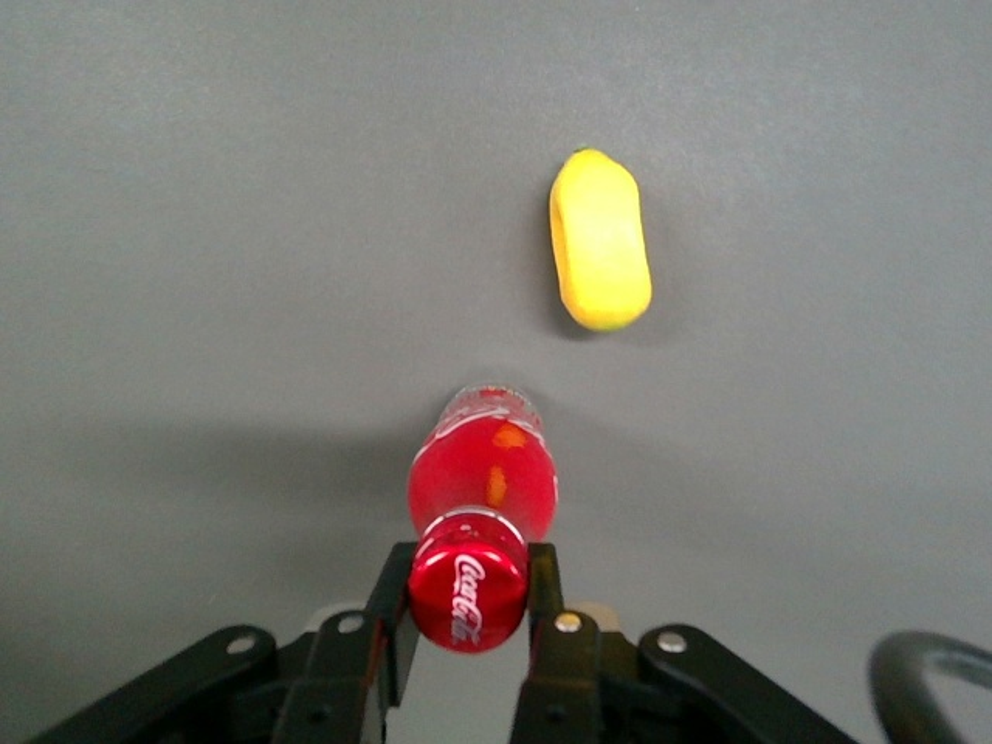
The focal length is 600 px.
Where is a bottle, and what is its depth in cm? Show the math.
Pixel: (484, 481)
Edges: (413, 519), (552, 519)
Size in the image = 552 - 413 = 139 px
Real size ≈ 4.3 cm
Depth = focal length × real size / size in the image = 600 × 4.3 / 139 = 18.6 cm
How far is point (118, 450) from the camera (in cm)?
32.7
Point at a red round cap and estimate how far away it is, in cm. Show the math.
Pixel: (467, 582)
Edges: (468, 507), (468, 651)
Size in the image = 651 - 507 = 144 px
Real size ≈ 3.2 cm
Depth = focal length × real size / size in the image = 600 × 3.2 / 144 = 13.3 cm
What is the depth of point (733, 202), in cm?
30.8
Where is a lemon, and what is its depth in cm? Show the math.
Pixel: (597, 233)
Edges: (585, 149), (611, 328)
Size in the image = √((611 - 585)² + (328 - 149)²) = 181 px
Real size ≈ 8.4 cm
Depth = focal length × real size / size in the image = 600 × 8.4 / 181 = 27.8 cm
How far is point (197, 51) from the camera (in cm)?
29.3
